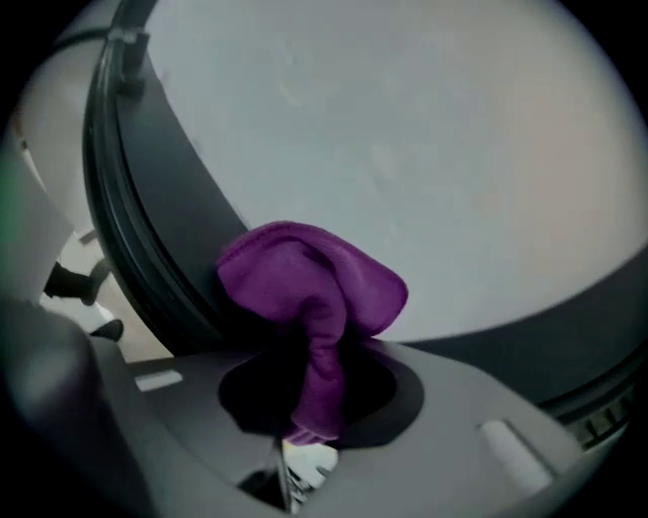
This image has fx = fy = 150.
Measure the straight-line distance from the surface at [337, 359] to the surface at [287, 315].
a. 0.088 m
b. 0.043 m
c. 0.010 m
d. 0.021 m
b.
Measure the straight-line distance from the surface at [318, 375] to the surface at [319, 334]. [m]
0.026 m
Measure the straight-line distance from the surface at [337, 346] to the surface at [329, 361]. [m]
0.011 m
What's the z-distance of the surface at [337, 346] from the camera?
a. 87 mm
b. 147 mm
a.
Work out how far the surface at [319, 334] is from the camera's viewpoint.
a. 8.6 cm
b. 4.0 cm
a.
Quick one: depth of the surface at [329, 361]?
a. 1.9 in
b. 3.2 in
b.
